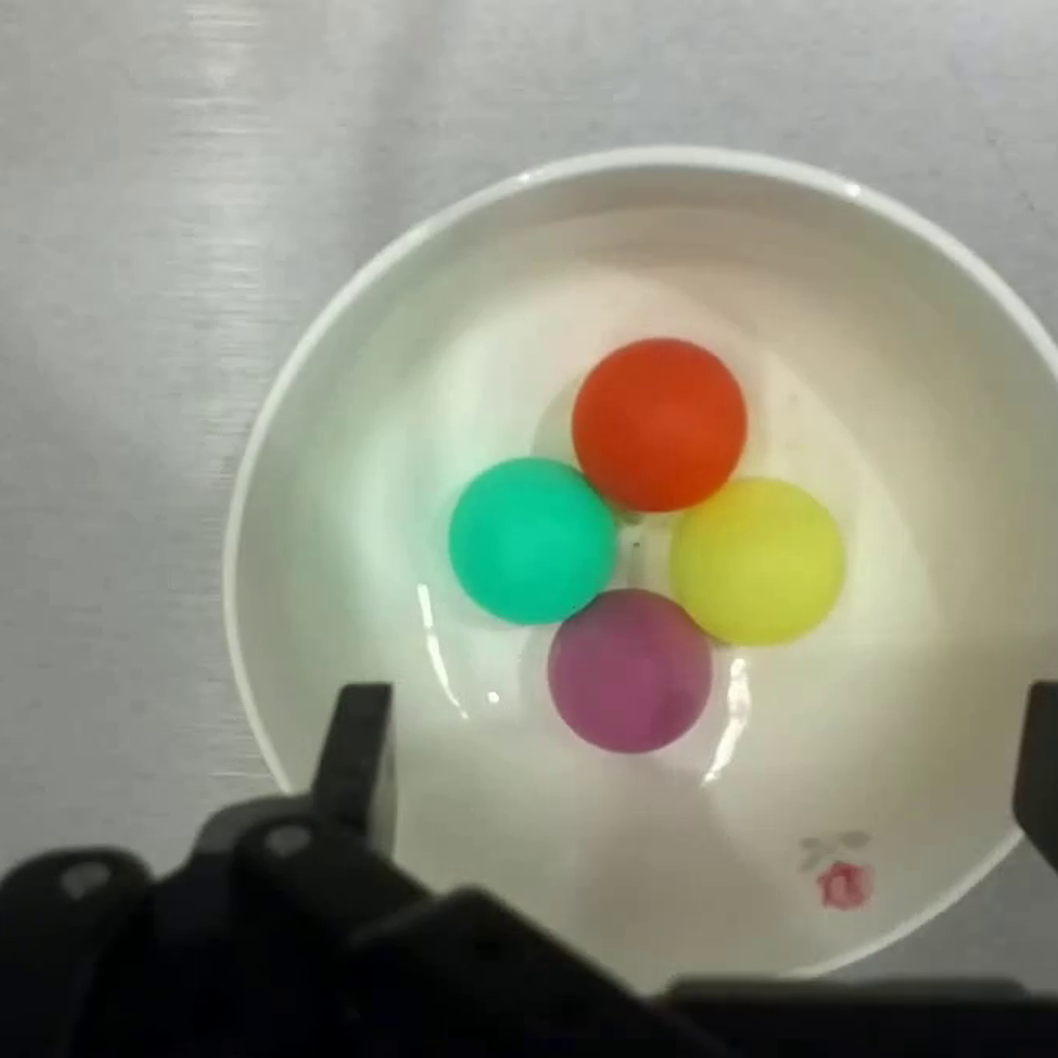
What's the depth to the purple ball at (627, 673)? Roughly 0.269 m
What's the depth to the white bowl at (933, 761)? Roughly 0.250 m
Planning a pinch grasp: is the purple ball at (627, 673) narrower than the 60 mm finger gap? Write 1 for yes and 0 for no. 1
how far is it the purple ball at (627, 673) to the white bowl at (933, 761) Roughly 0.068 m
